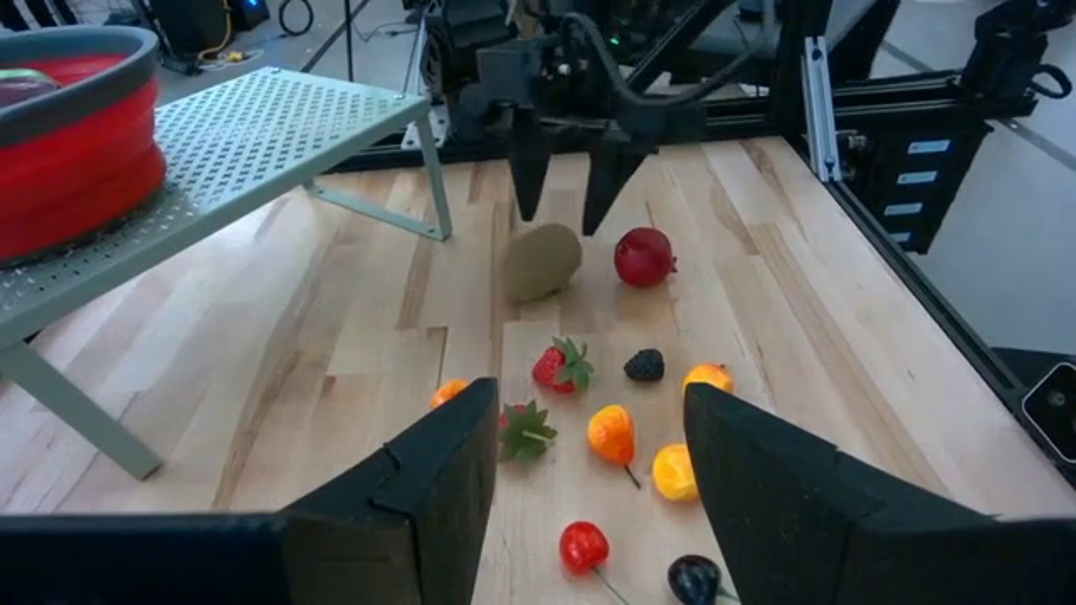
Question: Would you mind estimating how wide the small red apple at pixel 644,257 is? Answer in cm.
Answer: about 4.6 centimeters

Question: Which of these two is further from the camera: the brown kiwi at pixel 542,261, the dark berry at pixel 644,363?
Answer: the brown kiwi

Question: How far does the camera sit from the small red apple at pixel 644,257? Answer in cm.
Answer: about 42.3 centimeters

